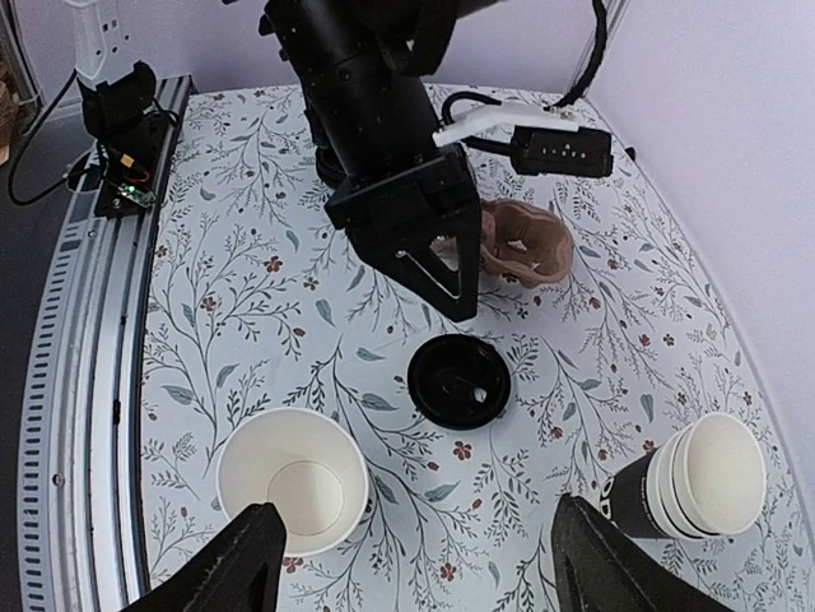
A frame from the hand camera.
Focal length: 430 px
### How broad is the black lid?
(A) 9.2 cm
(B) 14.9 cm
(A)

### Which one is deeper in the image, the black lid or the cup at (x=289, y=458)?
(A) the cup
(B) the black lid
(B)

